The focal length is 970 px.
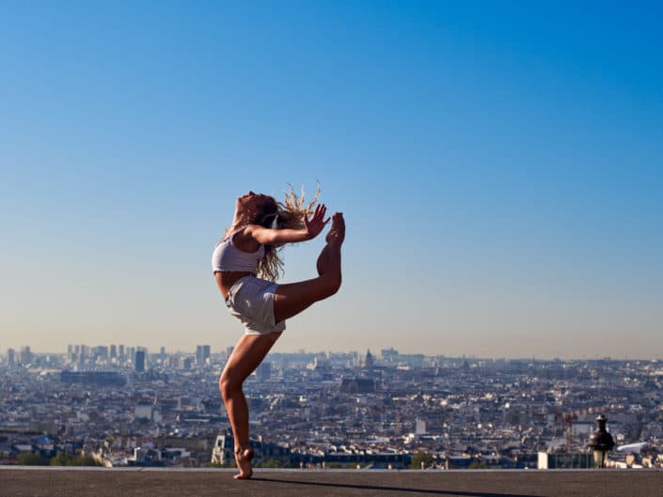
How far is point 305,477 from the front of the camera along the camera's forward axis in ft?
17.6

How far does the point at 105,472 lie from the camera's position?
17.8 ft

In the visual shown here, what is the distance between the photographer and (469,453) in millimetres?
47938

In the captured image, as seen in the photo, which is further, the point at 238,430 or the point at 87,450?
the point at 87,450

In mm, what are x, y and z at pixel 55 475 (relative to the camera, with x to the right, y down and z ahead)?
(-1491, 1231, 5270)

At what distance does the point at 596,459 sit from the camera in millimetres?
10203

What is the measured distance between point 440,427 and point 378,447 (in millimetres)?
20059

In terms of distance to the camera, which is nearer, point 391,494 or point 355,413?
point 391,494

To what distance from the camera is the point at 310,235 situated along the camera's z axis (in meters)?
4.93

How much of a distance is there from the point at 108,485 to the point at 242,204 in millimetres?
1695

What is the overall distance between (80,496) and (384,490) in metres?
1.48

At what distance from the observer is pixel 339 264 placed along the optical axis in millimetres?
5031

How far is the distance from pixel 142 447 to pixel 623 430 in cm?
2938

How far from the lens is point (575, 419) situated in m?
62.1

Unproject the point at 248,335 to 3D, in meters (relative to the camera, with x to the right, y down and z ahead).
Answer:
(-0.45, 0.48, 5.35)

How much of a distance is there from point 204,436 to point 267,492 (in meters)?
47.0

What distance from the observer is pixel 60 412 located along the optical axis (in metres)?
67.9

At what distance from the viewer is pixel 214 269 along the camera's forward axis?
537 centimetres

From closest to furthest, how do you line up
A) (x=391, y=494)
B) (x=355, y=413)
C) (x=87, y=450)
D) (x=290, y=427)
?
(x=391, y=494)
(x=87, y=450)
(x=290, y=427)
(x=355, y=413)

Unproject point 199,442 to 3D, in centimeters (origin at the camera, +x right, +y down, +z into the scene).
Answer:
(-652, 960, 4825)

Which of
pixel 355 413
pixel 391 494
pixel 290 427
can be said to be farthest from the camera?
pixel 355 413

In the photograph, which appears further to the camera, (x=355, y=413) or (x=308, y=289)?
(x=355, y=413)

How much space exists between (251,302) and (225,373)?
0.46 metres
